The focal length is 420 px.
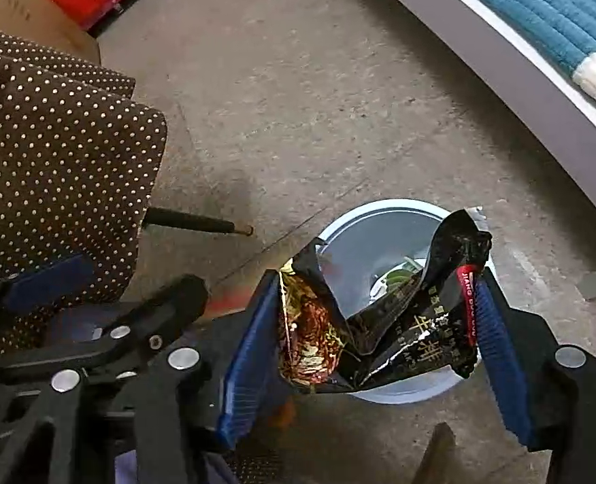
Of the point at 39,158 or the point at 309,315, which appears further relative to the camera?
the point at 39,158

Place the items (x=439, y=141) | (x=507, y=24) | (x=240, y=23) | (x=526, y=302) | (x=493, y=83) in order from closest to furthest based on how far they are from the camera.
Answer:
(x=507, y=24), (x=493, y=83), (x=526, y=302), (x=439, y=141), (x=240, y=23)

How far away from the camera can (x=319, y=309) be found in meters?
0.12

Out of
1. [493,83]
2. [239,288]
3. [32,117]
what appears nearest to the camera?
[32,117]

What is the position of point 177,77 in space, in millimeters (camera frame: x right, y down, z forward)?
(-364, -455, 1114)

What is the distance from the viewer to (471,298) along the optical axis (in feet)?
0.35

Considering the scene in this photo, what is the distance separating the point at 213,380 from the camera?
83 mm

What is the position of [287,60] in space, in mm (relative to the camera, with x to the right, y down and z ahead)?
(-36, -436, 958)

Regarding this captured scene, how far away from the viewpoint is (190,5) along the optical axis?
1196 mm

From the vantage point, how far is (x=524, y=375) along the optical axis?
0.07m

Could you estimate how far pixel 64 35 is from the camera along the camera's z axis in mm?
1156

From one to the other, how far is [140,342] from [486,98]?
797mm

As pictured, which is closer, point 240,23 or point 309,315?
point 309,315

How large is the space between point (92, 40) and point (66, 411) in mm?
1687

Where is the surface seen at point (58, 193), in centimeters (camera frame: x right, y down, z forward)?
(-21.7, -3.3, 33.1)

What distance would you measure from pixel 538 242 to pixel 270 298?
672mm

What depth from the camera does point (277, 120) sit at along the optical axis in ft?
3.03

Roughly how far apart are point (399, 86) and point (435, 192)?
0.828 ft

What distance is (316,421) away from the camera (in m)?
0.74

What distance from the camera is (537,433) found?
0.201ft

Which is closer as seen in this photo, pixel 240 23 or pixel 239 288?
pixel 239 288

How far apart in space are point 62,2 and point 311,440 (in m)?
1.55

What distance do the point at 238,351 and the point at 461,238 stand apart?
68 millimetres
